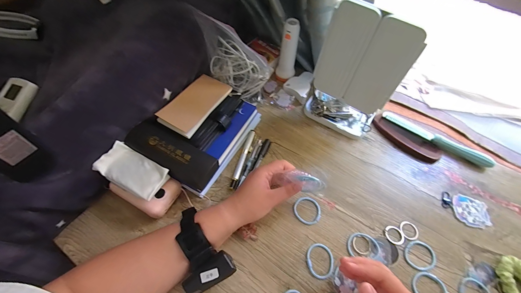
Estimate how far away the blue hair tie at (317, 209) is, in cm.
43.2
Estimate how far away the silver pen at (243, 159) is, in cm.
48.1
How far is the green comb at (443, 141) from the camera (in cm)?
51.5
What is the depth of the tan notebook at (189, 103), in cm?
45.7
